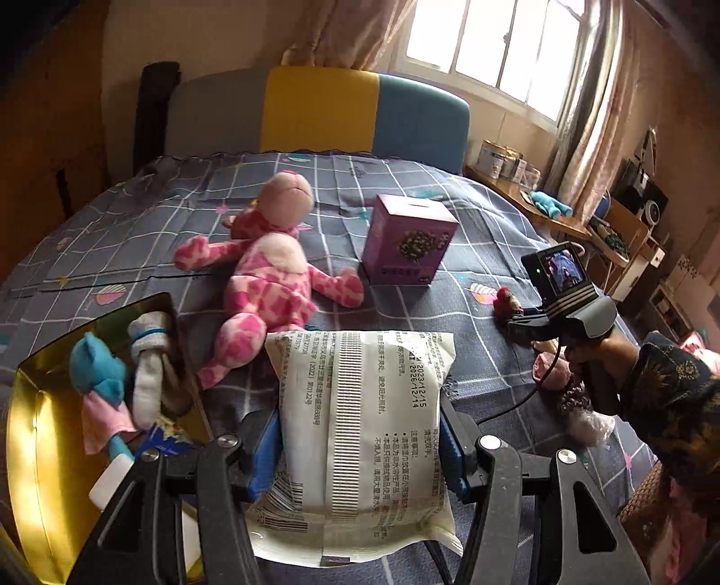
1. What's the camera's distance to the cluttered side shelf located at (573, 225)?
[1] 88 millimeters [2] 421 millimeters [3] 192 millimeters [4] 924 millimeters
[4] 924 millimeters
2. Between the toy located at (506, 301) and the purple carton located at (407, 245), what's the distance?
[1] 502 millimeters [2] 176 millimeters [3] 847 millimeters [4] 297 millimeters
[2] 176 millimeters
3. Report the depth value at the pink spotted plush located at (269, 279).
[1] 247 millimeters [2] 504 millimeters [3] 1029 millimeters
[1] 247 millimeters
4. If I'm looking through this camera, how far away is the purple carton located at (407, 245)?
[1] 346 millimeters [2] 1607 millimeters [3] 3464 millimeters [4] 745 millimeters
[1] 346 millimeters
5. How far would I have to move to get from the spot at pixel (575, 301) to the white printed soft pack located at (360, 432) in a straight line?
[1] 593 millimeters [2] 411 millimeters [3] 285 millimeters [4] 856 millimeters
[3] 285 millimeters
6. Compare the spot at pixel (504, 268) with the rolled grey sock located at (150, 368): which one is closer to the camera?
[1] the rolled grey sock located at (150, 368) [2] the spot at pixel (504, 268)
[1] the rolled grey sock located at (150, 368)
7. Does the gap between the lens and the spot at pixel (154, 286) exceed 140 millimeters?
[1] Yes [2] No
[1] Yes
